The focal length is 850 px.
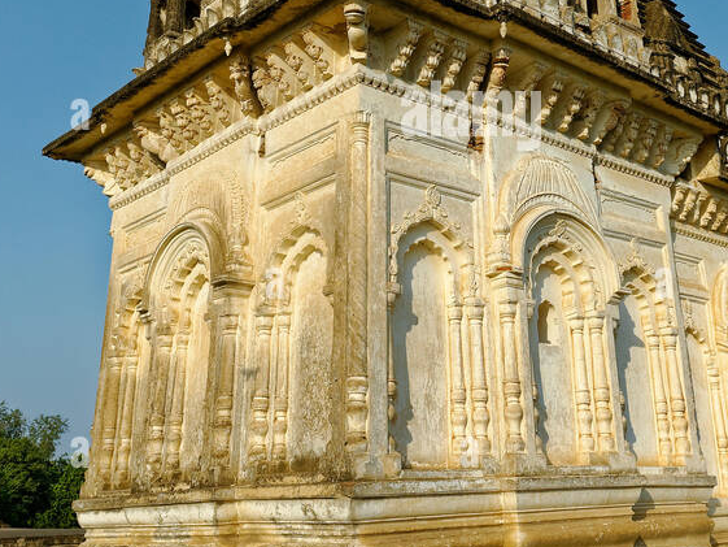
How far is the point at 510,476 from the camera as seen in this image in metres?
9.54

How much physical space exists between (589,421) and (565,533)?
1.66m

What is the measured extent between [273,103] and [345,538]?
5.44 metres

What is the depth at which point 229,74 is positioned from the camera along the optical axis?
11.3 metres

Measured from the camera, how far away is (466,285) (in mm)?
10232

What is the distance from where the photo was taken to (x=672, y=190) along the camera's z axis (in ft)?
46.0

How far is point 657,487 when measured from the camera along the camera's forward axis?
11.3m

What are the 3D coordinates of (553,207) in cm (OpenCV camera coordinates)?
(250, -88, 1095)

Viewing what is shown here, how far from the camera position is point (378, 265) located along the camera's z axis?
367 inches

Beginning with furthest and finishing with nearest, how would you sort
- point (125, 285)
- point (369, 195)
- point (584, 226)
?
point (125, 285) → point (584, 226) → point (369, 195)

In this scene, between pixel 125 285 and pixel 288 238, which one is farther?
pixel 125 285

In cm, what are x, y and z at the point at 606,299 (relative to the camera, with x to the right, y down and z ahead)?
(331, 35, 1136)

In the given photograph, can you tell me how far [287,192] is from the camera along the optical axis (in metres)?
10.5

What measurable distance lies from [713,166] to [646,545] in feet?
21.8

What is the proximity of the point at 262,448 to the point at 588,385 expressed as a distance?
4193 mm

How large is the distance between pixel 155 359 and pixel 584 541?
20.4 ft

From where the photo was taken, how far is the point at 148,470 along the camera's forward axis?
11968 millimetres

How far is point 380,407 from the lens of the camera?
8985 millimetres

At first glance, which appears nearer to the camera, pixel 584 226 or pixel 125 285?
pixel 584 226

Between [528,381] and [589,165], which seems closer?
[528,381]

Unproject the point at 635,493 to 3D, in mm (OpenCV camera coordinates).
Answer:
(3436, 2744, 10737)

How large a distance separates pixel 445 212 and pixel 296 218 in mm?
1786

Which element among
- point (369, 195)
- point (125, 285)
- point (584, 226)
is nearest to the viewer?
point (369, 195)
